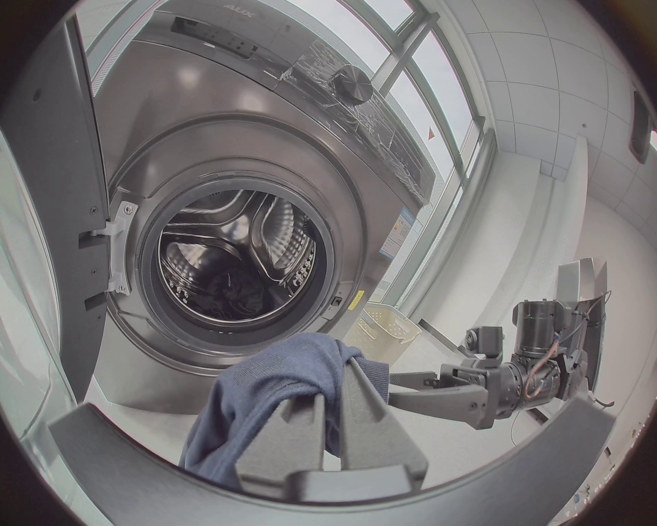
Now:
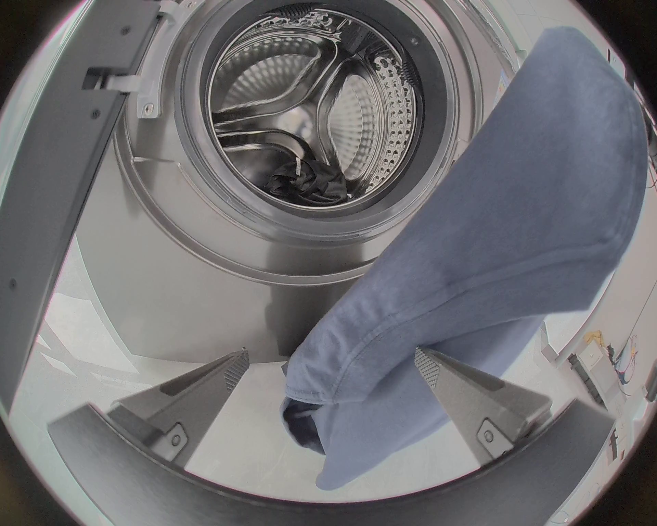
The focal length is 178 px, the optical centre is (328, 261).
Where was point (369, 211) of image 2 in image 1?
[269, 332]
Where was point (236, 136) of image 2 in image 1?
[190, 236]
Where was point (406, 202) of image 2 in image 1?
[293, 328]
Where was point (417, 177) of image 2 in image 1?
[304, 311]
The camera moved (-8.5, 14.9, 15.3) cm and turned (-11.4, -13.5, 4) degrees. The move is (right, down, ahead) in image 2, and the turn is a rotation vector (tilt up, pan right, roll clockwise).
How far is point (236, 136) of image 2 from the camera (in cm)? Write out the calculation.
Same point in image 1: (190, 236)
Lens distortion: too large to triangulate
Estimated depth ≈ 32.7 cm
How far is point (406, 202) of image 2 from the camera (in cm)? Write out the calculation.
Same point in image 1: (293, 328)
Lens distortion: too large to triangulate
Estimated depth ≈ 22.6 cm
